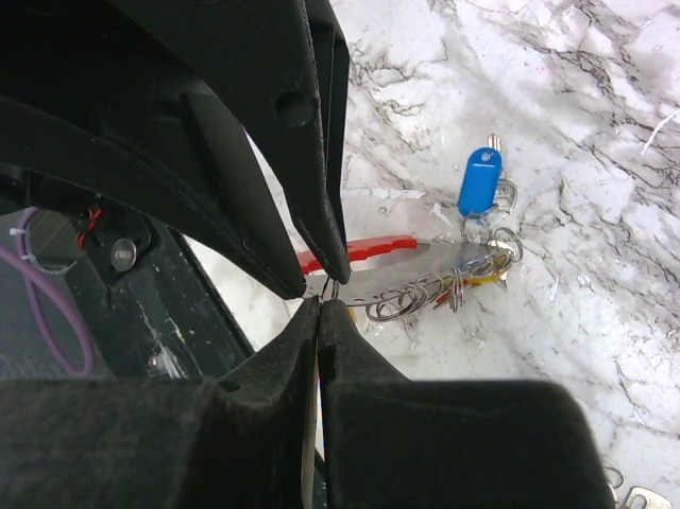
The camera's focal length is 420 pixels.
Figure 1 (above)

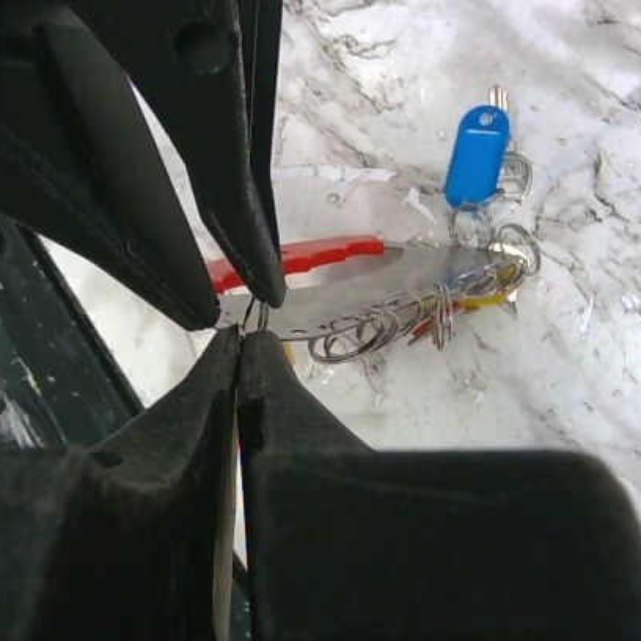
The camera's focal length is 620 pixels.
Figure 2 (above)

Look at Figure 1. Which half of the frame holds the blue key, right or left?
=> right
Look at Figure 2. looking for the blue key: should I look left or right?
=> right
